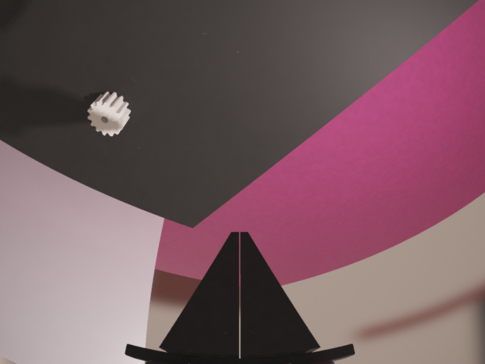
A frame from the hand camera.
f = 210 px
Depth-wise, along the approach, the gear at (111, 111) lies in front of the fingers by 10.6 cm.
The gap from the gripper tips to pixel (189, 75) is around 15.3 cm.
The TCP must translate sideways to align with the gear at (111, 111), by 13.3 cm left.
